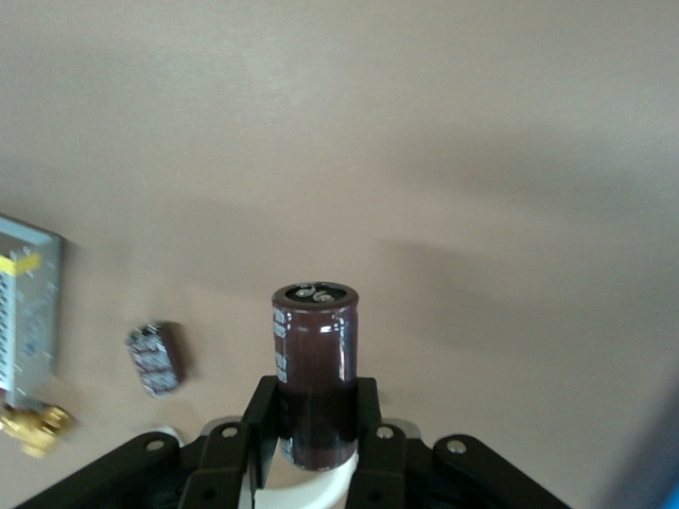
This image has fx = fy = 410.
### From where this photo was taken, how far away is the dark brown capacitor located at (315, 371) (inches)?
5.6 in.

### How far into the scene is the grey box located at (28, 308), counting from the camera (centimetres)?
28.8 cm.

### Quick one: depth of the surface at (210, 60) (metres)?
0.240 m.

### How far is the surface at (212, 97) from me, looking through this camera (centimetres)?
24.7 cm.

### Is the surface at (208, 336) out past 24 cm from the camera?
Yep.

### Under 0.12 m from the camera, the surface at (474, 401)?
Nope.

